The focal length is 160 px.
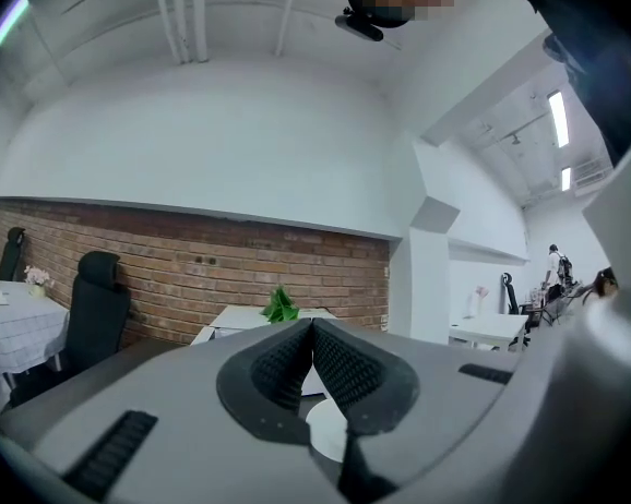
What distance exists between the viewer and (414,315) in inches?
33.56

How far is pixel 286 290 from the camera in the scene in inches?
33.45

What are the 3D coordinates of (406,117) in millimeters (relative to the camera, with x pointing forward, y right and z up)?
(1019, 770, 1107)

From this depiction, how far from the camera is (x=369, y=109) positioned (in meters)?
1.125

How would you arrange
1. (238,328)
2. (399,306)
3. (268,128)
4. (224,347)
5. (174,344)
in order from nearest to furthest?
(224,347), (238,328), (174,344), (268,128), (399,306)

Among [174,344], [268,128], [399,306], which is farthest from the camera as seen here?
[399,306]

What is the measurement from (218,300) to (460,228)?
6.659 feet

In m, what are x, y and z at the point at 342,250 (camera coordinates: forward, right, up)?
(0.982, 0.160, 0.009)

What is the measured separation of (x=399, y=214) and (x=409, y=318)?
0.644m

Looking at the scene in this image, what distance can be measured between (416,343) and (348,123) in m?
1.376

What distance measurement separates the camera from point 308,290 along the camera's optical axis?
88.6 centimetres

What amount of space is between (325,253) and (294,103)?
1069 mm

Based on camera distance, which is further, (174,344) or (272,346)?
(174,344)

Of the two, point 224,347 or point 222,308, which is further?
point 222,308

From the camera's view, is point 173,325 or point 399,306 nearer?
point 173,325

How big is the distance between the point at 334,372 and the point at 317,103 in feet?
4.786

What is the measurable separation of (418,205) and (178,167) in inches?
52.43

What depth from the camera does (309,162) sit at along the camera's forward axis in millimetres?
849

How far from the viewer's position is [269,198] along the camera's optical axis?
0.751 meters

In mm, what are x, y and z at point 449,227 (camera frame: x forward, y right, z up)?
(1015, 983, 166)

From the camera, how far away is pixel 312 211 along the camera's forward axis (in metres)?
0.811

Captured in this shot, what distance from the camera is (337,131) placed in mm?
957

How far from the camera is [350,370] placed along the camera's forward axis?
7.3 cm
